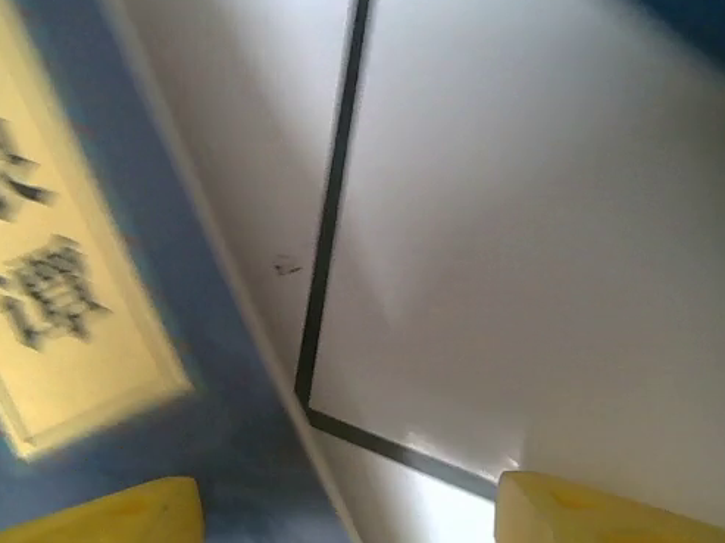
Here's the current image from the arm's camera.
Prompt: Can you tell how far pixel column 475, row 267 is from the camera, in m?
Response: Roughly 0.102 m from the viewpoint.

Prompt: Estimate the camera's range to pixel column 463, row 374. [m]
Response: I'd say 0.106 m.

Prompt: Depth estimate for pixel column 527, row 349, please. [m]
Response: It's 0.100 m away.

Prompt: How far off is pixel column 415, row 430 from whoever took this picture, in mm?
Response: About 112 mm from the camera.

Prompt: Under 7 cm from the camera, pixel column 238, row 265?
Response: no

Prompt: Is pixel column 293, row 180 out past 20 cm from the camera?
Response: no

